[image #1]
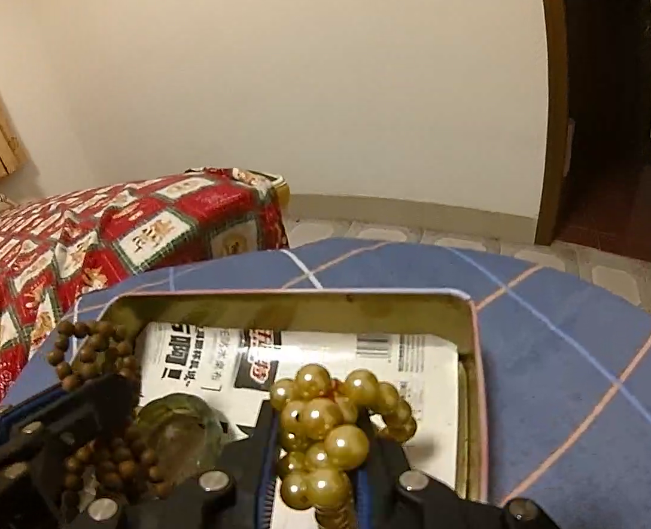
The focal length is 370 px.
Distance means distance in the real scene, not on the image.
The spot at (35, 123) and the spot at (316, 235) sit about 1796mm from each other.
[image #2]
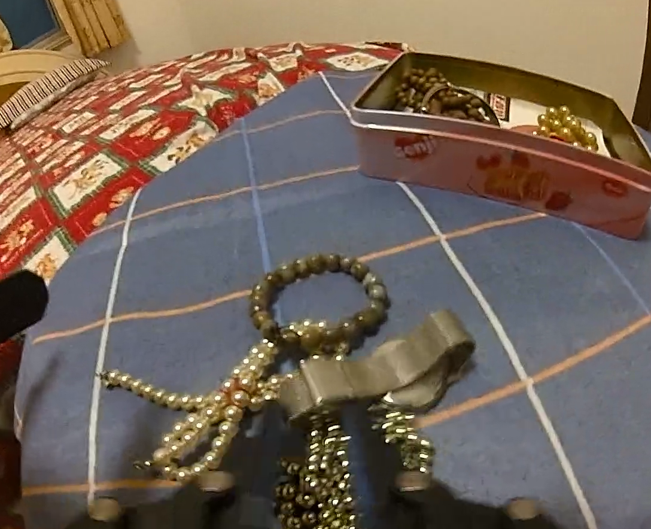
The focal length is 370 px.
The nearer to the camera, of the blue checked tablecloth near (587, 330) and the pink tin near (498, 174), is the blue checked tablecloth.
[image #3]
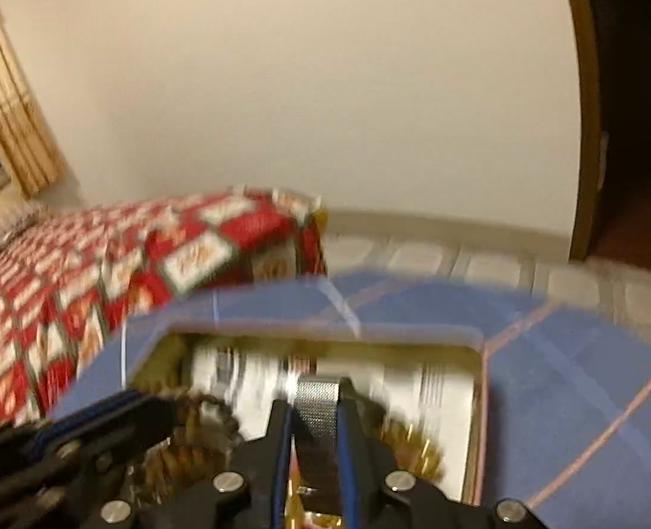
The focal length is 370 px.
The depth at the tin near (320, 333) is 190mm.
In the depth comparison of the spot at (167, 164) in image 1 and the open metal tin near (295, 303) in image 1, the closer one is the open metal tin near (295, 303) in image 1.
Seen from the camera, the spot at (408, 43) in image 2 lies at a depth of 1269mm.
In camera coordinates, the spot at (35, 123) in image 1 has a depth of 1524mm.
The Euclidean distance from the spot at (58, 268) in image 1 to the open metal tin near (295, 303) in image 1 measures 331mm.
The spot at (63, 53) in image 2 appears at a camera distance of 1352mm.
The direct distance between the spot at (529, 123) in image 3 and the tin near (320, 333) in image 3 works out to 1100mm.
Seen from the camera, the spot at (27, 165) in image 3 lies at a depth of 1467mm.
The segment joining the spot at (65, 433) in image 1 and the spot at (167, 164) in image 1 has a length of 1814mm.
